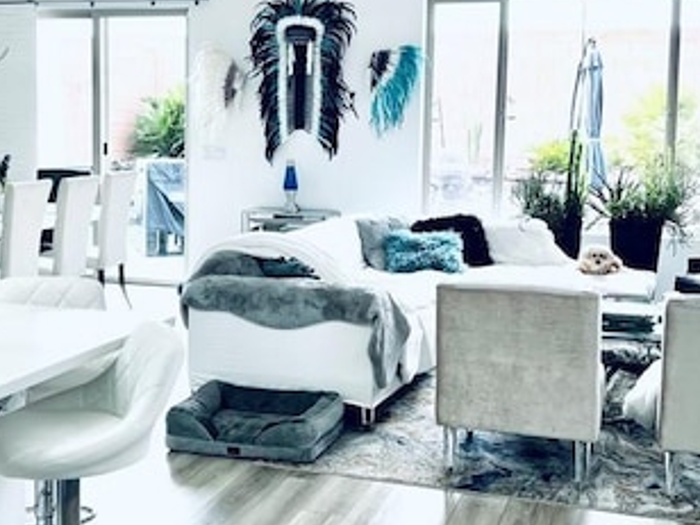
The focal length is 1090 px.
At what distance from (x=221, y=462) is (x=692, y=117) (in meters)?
4.64

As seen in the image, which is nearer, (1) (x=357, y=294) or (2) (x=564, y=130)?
(1) (x=357, y=294)

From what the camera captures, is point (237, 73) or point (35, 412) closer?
point (35, 412)

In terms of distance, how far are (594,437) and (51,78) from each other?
631 cm

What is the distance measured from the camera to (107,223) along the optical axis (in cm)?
698

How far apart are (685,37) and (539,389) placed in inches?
169

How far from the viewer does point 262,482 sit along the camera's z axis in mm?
4250

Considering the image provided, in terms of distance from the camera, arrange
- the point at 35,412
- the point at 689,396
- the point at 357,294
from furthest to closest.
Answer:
the point at 357,294 → the point at 689,396 → the point at 35,412

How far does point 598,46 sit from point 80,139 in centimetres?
425

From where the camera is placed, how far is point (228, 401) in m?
4.98

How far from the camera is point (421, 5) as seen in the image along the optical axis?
8054 millimetres

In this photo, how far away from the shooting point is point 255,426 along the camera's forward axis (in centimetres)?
462

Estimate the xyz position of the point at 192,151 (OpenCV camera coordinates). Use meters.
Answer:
(-1.28, -0.90, 8.69)

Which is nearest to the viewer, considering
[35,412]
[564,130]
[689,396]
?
[35,412]

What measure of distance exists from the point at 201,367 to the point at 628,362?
7.13ft

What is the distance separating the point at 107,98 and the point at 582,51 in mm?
3856

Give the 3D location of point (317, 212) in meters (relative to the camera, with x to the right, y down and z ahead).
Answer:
(-0.26, -0.38, 8.29)

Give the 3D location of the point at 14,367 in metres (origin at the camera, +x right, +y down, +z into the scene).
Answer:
(-0.73, 0.23, 2.33)

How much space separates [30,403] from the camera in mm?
2686

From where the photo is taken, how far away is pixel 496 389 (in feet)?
14.0

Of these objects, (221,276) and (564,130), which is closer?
(221,276)

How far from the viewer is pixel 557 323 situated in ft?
13.5

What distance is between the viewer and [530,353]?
4191 millimetres
